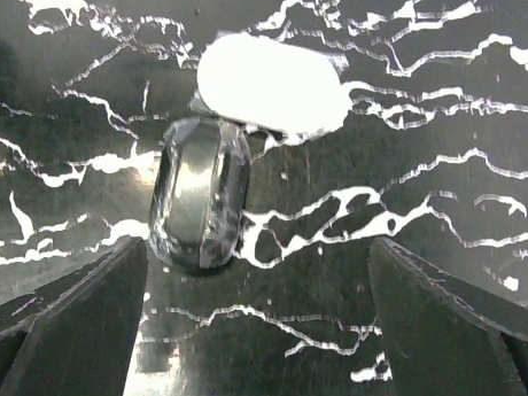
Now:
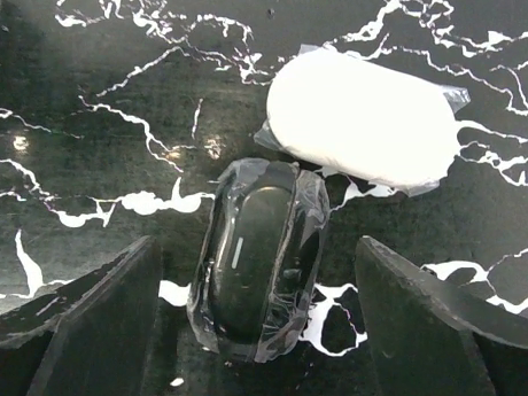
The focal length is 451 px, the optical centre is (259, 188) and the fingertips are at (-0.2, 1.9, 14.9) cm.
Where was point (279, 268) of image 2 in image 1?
[212, 195]
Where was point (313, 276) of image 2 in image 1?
[240, 201]
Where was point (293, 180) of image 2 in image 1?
[218, 131]
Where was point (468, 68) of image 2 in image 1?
[354, 44]
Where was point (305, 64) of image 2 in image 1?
[224, 47]
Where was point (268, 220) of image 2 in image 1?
[201, 161]
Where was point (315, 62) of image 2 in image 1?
[230, 44]
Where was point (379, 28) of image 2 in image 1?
[283, 18]
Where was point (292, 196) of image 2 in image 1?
[218, 142]
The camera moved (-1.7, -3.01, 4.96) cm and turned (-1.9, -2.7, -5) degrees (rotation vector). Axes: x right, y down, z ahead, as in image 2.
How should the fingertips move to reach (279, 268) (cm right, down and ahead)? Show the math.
Match in image 1: (212, 195)
Lens distortion: small
Corrected for the turn = (212, 195) rotated by (1.9, 2.7, 5) degrees = (234, 177)
Shift in y = 177 - 268 = -91 px
Pixels from centre = 177 - 188 = -11 px
Depth = (focal length * move down - pixels from centre * move ahead) / shift = (451 * (-3.01) - (-11) * 4.96) / (-91) = (-1357.51 - (-54.56)) / (-91) = -1302.95 / (-91) = 14.3 cm
Right of the camera = (x - centre x) * depth / focal length = (279 - 259) * 14.3 / 451 = 0.6 cm
Down from the camera = (y - centre y) * depth / focal length = (268 - 188) * 14.3 / 451 = 2.5 cm
From the fingertips = (right, down, depth) - fingertips = (0.6, 2.5, 14.3) - (-0.2, 1.9, 14.9) = (0.8, 0.6, -0.6) cm
Would the fingertips close on that exact spot? yes
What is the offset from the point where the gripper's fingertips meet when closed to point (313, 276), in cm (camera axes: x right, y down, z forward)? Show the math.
Match in image 1: (240, 201)
Lens distortion: small
Corrected for the turn = (240, 201) rotated by (1.9, 2.7, 5) degrees = (261, 185)
Shift in y = 185 - 276 = -91 px
Pixels from centre = 185 - 188 = -3 px
Depth = (focal length * move down - pixels from centre * move ahead) / shift = (451 * (-3.01) - (-3) * 4.96) / (-91) = (-1357.51 - (-14.88)) / (-91) = -1342.63 / (-91) = 14.8 cm
Right of the camera = (x - centre x) * depth / focal length = (313 - 259) * 14.8 / 451 = 1.8 cm
Down from the camera = (y - centre y) * depth / focal length = (276 - 188) * 14.8 / 451 = 2.9 cm
From the fingertips = (right, down, depth) - fingertips = (1.8, 2.9, 14.8) - (-0.2, 1.9, 14.9) = (2.0, 1.0, -0.1) cm
Would the fingertips close on that exact spot? yes
